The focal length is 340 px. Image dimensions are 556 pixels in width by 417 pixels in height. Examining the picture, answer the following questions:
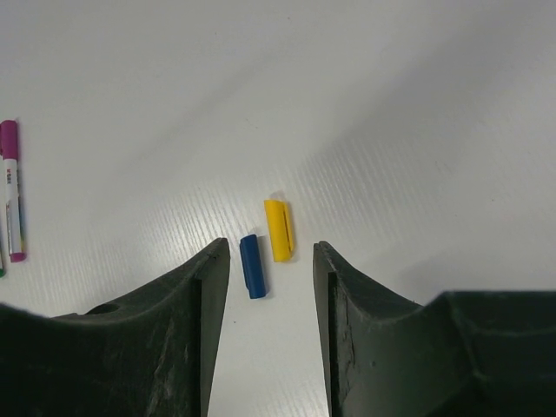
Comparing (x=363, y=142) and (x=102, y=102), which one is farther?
(x=102, y=102)

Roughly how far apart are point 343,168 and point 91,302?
23.0 cm

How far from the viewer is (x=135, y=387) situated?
0.065 m

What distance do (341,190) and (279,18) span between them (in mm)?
138

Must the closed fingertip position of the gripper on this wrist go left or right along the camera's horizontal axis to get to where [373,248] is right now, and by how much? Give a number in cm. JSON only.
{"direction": "right", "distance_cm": 5.7}

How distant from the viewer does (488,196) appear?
19.2 cm

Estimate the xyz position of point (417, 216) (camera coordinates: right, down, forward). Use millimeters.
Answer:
(79, 6, 203)

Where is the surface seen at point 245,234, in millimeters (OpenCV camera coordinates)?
(-27, 20, 240)

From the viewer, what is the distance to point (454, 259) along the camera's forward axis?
0.637 feet

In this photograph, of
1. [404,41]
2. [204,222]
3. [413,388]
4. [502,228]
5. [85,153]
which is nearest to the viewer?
[413,388]

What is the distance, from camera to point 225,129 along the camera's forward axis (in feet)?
0.837

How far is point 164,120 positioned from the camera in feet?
0.904

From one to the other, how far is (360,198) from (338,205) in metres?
0.014

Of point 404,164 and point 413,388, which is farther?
point 404,164

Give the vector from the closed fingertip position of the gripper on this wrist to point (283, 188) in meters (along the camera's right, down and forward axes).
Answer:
(0.002, -0.029, 0.085)

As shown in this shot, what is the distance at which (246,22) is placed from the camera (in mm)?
260

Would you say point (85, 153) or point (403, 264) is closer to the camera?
point (403, 264)

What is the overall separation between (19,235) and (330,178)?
293 mm

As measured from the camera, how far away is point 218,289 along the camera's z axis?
13.8 cm

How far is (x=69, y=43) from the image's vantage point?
32.6 centimetres

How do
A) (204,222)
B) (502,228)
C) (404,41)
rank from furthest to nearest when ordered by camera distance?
(204,222)
(404,41)
(502,228)

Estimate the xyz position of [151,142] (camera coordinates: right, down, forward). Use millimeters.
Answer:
(-108, -52, 277)

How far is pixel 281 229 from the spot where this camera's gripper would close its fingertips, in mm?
75

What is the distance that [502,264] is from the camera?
186 millimetres

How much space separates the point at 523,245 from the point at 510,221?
0.014 metres

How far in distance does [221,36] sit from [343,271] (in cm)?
23.3

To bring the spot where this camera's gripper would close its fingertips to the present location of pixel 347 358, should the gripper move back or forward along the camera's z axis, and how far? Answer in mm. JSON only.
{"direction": "back", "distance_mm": 69}
